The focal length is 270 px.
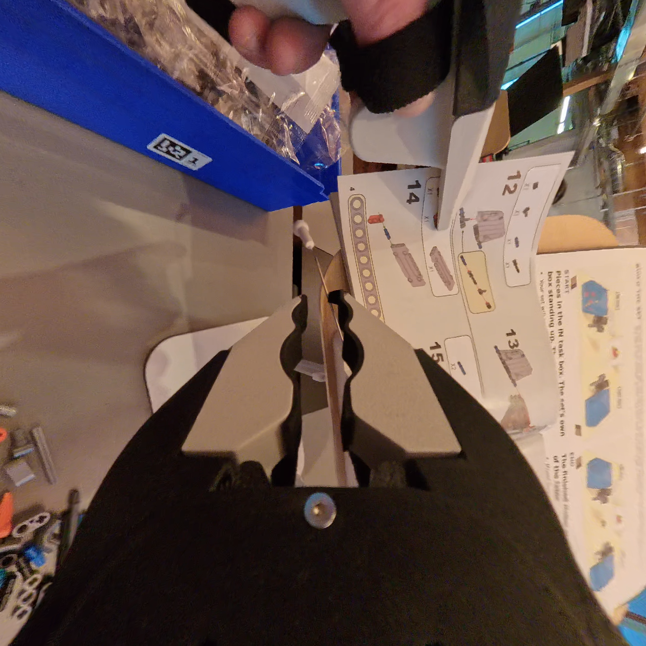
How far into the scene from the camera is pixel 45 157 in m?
0.181

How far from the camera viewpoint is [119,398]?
208 mm

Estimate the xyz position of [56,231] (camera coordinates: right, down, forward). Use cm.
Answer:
(-18.1, -6.2, 18.4)

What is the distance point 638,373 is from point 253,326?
0.348 meters

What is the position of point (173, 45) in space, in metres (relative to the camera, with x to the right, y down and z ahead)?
(-0.118, -0.218, 0.213)

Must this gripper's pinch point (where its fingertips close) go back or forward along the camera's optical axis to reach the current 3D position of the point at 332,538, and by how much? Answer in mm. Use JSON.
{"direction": "back", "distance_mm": 107}

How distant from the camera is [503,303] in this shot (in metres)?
0.171

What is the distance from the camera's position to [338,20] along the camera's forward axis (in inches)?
4.15

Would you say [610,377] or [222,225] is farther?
[222,225]

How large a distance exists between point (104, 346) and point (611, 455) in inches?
15.46

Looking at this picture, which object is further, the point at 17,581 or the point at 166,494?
the point at 17,581

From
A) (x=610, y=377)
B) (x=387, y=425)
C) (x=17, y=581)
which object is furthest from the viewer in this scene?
(x=610, y=377)

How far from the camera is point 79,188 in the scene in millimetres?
195

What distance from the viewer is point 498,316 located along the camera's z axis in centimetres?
17.0

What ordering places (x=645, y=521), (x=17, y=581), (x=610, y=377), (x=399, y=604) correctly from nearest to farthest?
(x=399, y=604), (x=17, y=581), (x=610, y=377), (x=645, y=521)

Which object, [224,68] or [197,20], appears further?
[224,68]

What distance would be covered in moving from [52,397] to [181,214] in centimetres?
17.5

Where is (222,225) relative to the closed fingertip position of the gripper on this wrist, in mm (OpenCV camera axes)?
(-108, -90, 139)

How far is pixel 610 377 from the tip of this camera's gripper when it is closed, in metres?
0.227

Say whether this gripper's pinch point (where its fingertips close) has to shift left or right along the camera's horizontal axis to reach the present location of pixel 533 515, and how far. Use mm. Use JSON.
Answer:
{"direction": "right", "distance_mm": 40}

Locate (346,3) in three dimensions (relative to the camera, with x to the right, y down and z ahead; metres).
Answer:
(0.008, -0.106, 0.090)

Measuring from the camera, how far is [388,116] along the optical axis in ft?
0.395

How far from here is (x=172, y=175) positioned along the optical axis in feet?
0.820

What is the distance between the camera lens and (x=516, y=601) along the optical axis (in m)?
0.040

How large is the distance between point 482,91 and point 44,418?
0.950ft

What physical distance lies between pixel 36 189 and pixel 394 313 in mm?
243

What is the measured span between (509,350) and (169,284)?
270 mm
